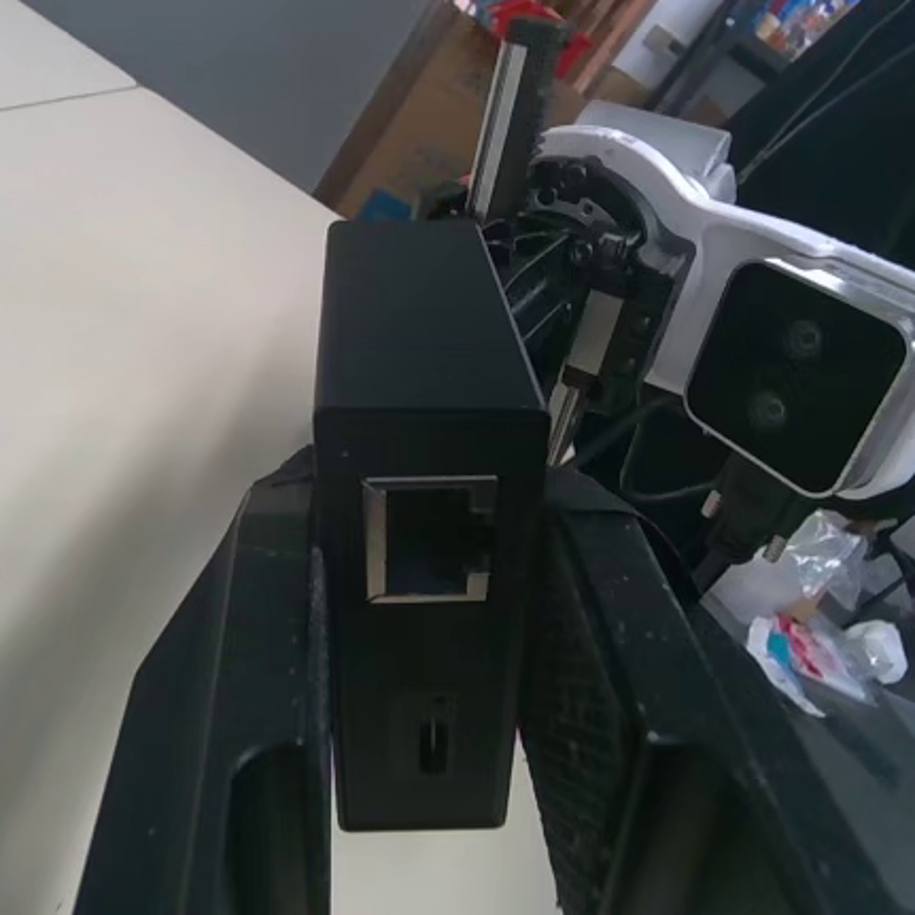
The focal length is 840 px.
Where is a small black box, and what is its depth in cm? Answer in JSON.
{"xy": [432, 417], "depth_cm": 7.3}
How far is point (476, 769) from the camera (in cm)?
8.7
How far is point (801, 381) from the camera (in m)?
0.16
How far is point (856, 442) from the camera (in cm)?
15.1
